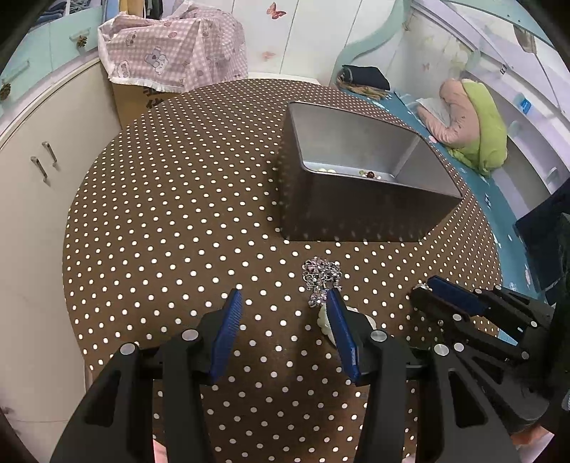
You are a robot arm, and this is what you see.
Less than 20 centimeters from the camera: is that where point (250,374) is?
yes
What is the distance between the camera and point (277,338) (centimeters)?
13.0 centimeters
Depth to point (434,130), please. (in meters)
1.092 meters
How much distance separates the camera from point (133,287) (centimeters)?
12.6 centimeters
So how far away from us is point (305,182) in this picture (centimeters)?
11.8 centimeters
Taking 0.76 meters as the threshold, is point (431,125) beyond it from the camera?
yes
